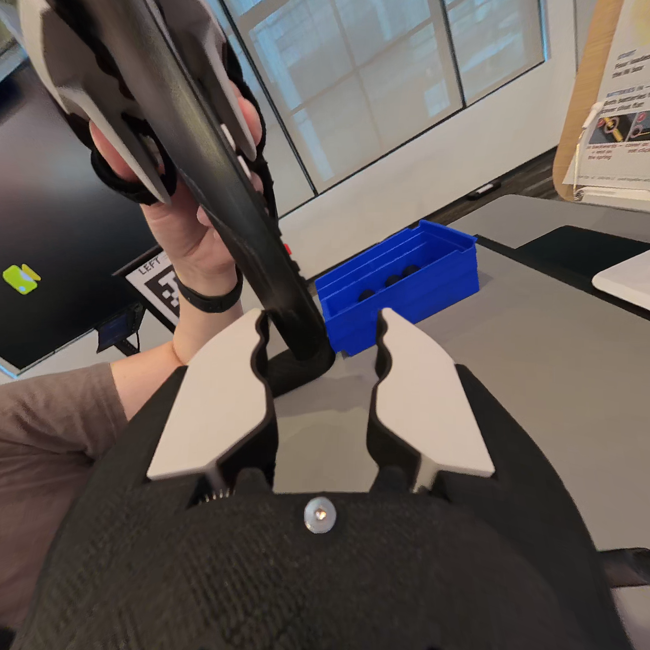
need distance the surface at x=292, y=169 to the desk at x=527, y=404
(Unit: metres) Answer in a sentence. The estimated distance from the desk at x=527, y=404 to the surface at x=292, y=169 is 2.875 m.
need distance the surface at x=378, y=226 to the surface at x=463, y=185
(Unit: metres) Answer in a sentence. The estimated distance from the surface at x=463, y=185 to the surface at x=378, y=226 is 0.908 m.
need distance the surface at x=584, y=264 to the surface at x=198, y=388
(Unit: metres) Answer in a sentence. The estimated distance from the surface at x=198, y=388 to the surface at x=584, y=264 is 0.568 m.
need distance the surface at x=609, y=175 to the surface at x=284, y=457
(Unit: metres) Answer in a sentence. The estimated distance from the surface at x=284, y=457 to the surface at x=609, y=175 is 0.536 m.
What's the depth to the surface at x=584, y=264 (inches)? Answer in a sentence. Measured from the camera, the surface at x=584, y=264 is 16.7 in away.
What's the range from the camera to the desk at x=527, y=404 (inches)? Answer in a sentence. The z-distance from the camera to the desk at x=527, y=404 is 12.1 in.
